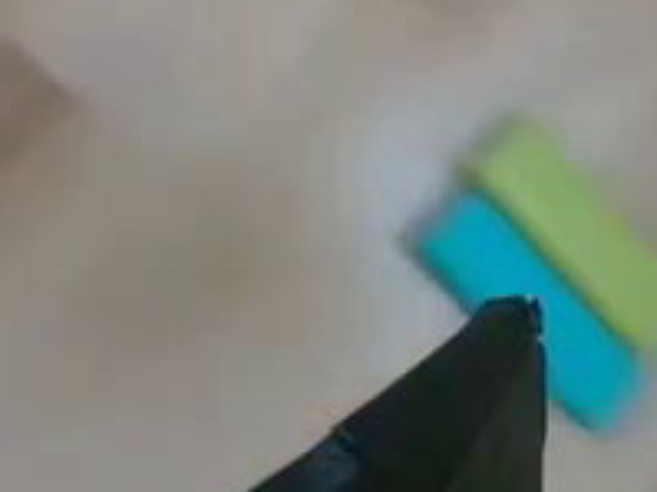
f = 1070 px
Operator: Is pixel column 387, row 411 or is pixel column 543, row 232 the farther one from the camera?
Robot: Pixel column 543, row 232
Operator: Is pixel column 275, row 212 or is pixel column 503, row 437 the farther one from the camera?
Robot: Pixel column 275, row 212
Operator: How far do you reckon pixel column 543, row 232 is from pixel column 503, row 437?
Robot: 221 mm
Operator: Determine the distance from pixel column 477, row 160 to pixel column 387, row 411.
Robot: 233 mm
